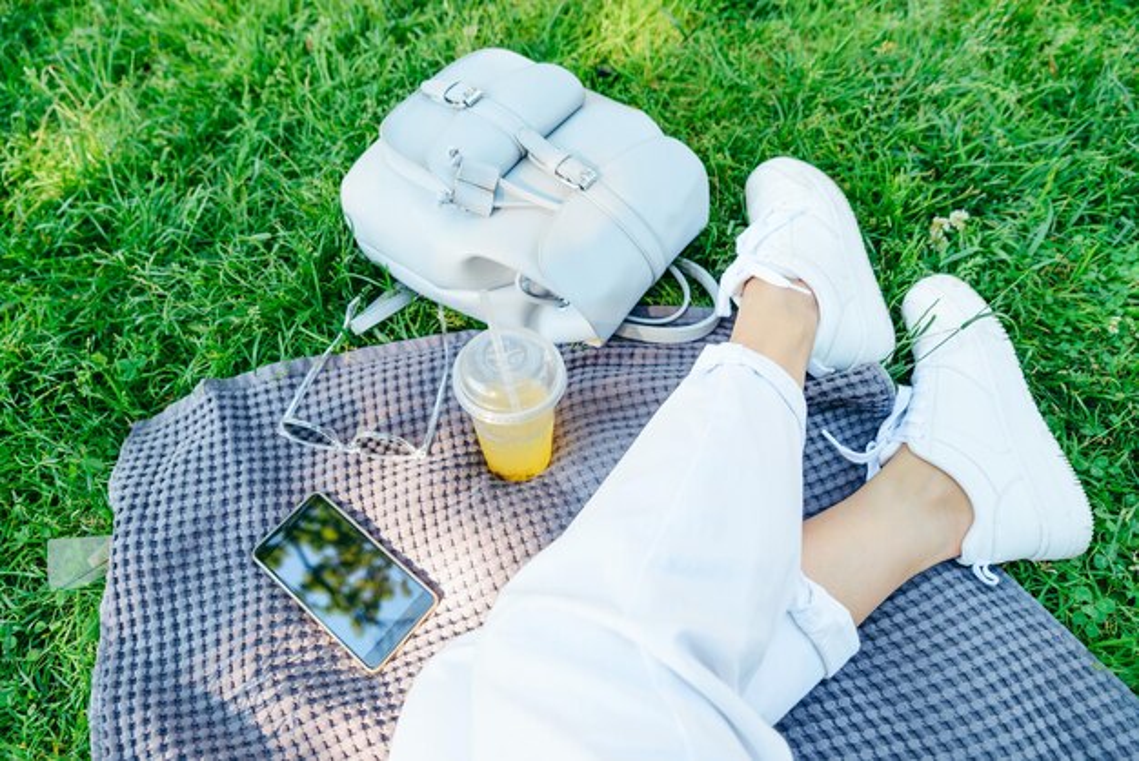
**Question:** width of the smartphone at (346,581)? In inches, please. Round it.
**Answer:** 3 in

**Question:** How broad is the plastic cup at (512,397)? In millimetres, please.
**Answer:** 77 mm

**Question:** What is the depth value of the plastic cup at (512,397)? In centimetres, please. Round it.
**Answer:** 86 cm

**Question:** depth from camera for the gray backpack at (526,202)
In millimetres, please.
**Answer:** 958 mm

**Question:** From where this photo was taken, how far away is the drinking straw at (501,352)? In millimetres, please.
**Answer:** 854 mm

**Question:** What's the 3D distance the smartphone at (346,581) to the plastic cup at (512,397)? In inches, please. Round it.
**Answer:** 8 in

